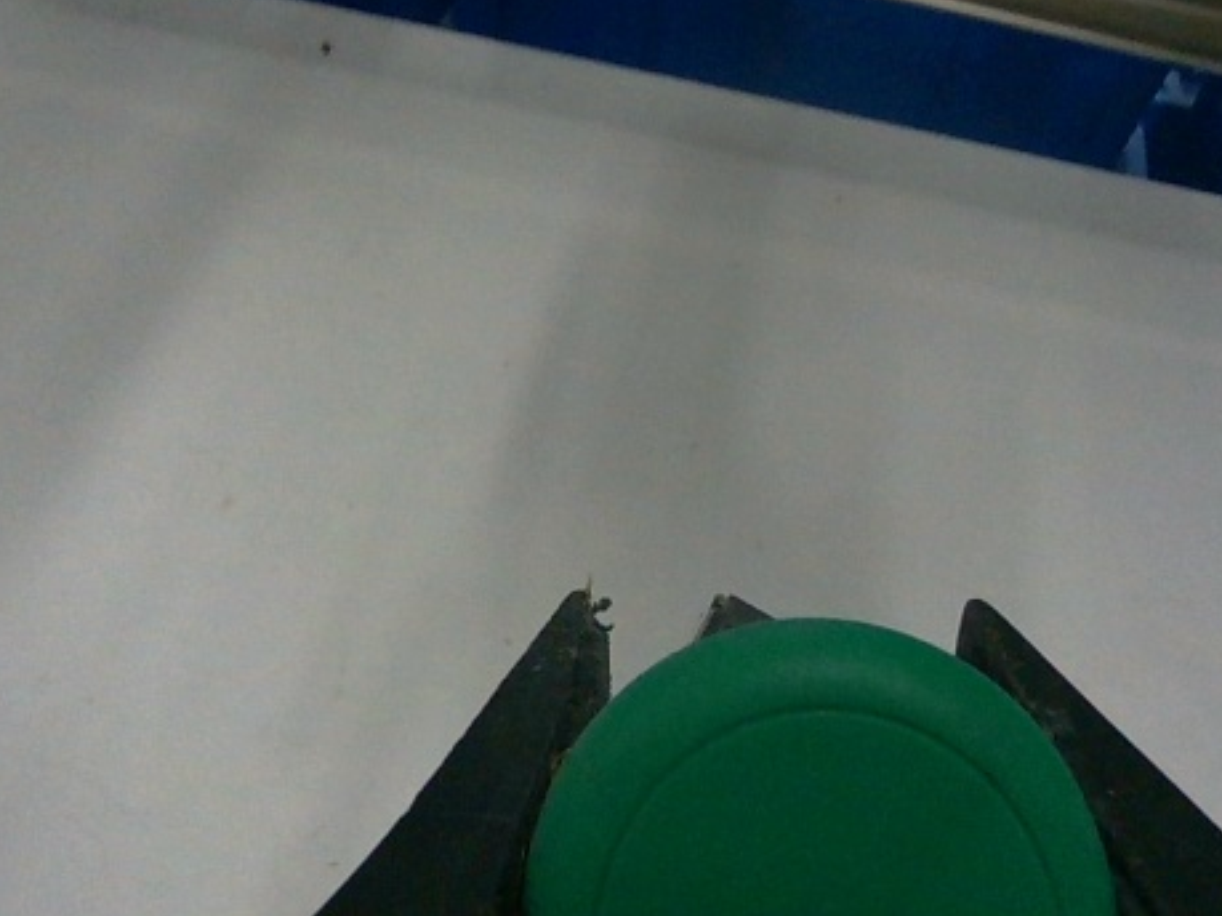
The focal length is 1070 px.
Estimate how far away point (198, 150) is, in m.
0.368
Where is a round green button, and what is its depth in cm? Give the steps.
Location: (808, 810)
Opposite edges: (544, 812), (1087, 812)
Apparent span = 1087 − 544 = 543 px
Actual span ≈ 3.6 cm
Distance from the camera = focal length × actual span / apparent span = 1070 × 3.6 / 543 = 7.1 cm
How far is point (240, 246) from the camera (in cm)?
34.4
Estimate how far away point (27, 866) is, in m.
0.233
